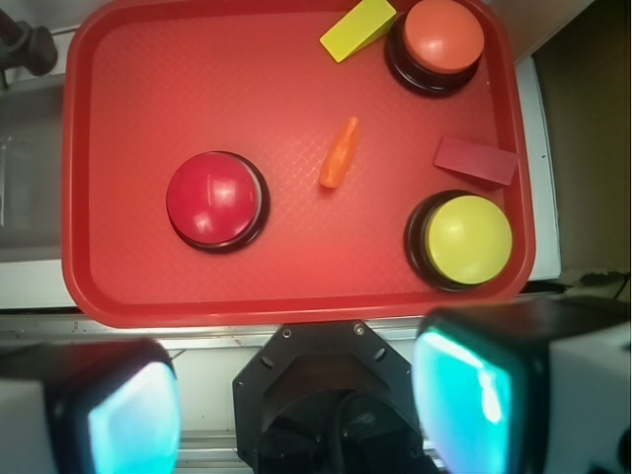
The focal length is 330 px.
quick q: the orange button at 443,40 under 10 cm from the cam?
no
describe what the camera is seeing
A red tray holds three round push buttons in red, orange and yellow-green, two small blocks and a little orange carrot-like object, with dark gripper parts glowing cyan at the bottom of the view.
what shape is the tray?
It's a rectangle with rounded corners.
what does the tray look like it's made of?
Textured plastic
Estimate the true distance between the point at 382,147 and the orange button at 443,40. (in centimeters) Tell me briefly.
Going straight from the point at 382,147 to the orange button at 443,40 covers 9.7 cm.
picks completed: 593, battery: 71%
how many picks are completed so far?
593 picks have been completed.
